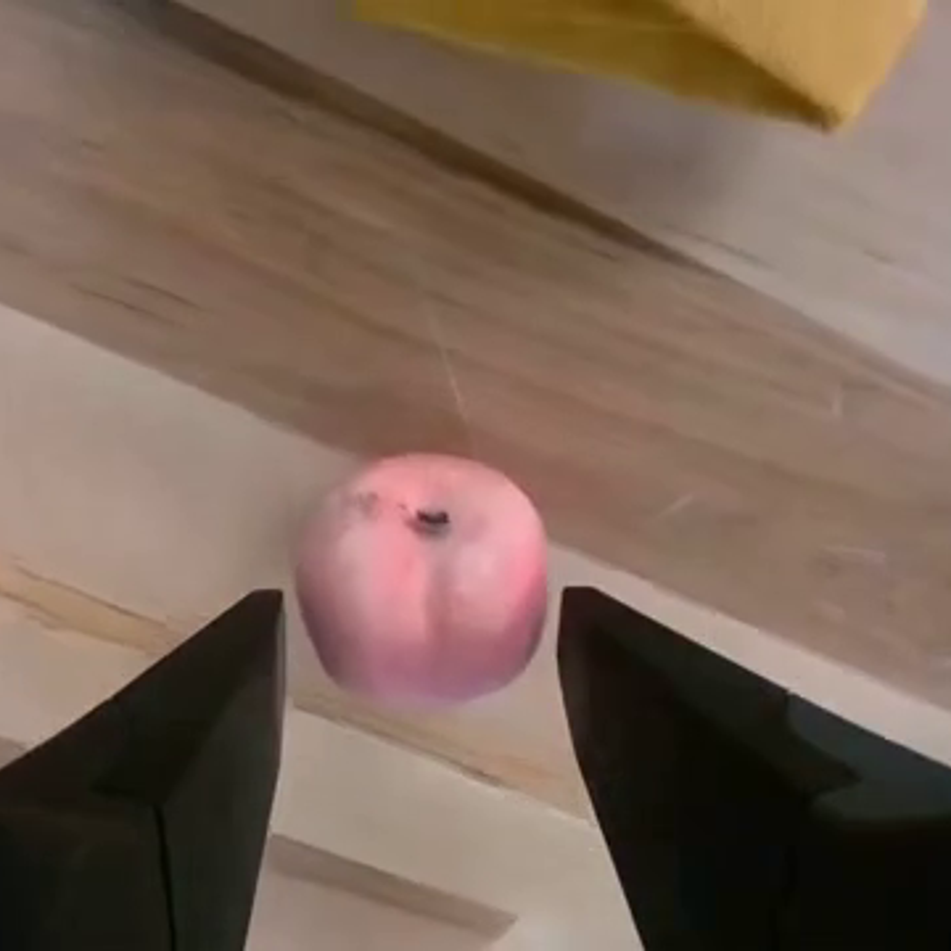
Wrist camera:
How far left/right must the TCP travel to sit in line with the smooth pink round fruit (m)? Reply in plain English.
Estimate: 0.003 m left.

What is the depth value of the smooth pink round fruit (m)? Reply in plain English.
The depth is 0.094 m.

